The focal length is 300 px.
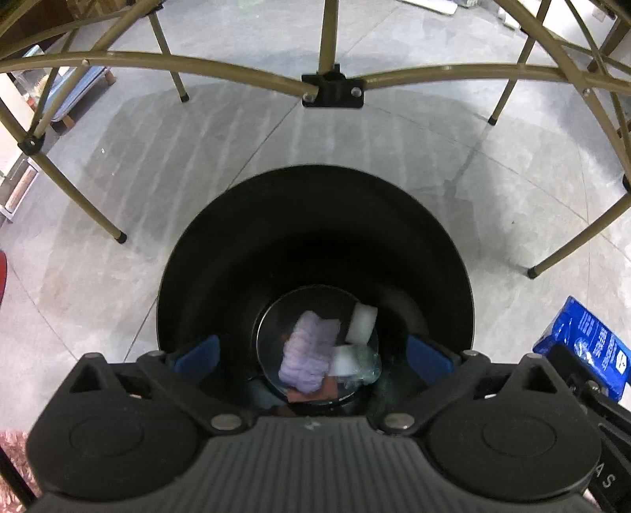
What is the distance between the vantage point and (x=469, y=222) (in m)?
0.509

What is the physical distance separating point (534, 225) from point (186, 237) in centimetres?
65.3

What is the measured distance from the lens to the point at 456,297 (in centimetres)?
19.5

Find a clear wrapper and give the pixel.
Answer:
(369, 365)

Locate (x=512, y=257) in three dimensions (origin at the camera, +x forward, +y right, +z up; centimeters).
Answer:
(48.3, 38.6, 1.2)

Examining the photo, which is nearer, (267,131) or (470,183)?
(470,183)

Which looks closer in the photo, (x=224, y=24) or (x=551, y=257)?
(x=551, y=257)

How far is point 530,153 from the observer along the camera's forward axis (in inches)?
22.99

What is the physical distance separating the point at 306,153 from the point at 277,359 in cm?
39.5

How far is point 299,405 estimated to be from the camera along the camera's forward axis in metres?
0.390

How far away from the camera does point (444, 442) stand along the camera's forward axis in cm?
4.9

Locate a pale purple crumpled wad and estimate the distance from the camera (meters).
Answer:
[310,355], 0.361 meters

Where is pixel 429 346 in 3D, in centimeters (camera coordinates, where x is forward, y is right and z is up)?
(11.4, 4.8, -3.5)

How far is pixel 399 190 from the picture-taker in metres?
0.208

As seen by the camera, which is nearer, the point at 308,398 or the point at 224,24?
the point at 308,398

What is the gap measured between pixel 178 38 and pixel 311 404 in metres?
1.325

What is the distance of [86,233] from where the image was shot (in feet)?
1.703

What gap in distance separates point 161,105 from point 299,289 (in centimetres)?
66.6

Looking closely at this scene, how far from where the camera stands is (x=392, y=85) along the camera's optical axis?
194 mm

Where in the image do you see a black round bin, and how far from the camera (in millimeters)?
[245,245], 268 millimeters
